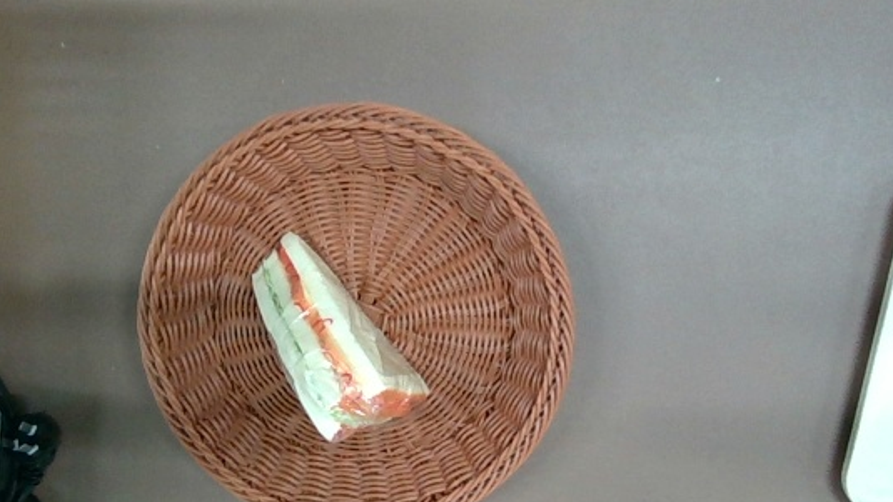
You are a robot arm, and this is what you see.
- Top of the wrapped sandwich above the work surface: 12.3 centimeters
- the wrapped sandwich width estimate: 6.4 centimeters
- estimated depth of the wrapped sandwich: 38.0 centimeters
